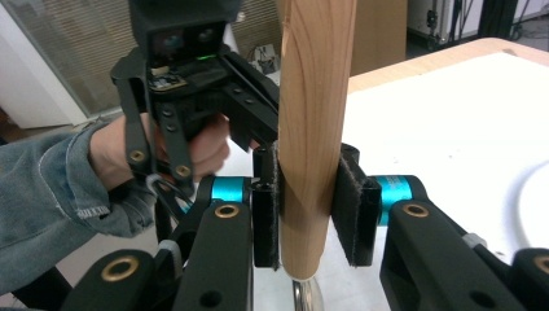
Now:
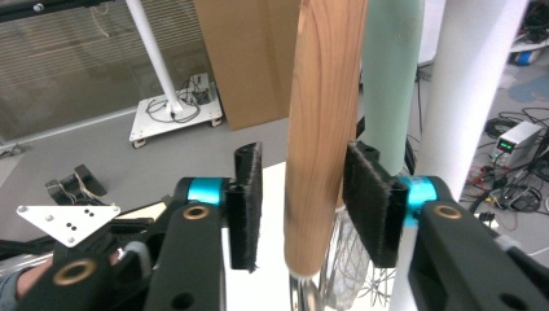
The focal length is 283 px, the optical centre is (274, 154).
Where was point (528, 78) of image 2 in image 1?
out of view
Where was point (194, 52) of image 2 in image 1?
[260, 21]
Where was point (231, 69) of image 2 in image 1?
hidden
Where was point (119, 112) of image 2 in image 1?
hidden
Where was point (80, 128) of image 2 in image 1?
hidden
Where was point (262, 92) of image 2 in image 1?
hidden
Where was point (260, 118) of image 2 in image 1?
hidden
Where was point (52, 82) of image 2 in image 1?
hidden
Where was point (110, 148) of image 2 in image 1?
hidden
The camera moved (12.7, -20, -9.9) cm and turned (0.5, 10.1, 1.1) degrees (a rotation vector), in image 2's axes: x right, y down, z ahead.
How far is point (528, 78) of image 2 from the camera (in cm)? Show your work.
In image 1: out of view, so can't triangulate
Estimated depth ≈ 192.4 cm
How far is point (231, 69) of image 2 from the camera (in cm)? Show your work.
In image 1: hidden, so can't triangulate
Estimated depth ≈ 175.2 cm
